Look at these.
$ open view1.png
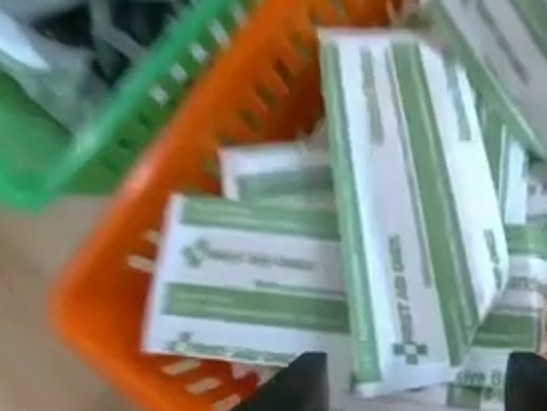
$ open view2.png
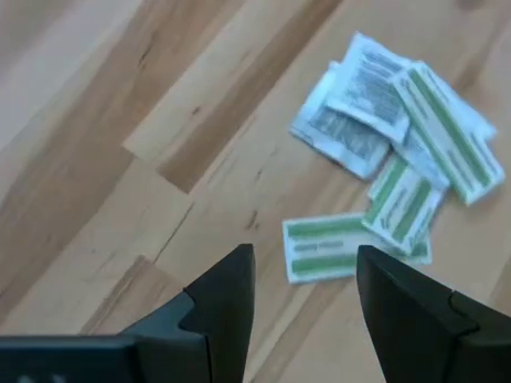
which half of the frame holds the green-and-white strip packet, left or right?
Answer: right
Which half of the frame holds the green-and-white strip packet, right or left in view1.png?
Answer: right
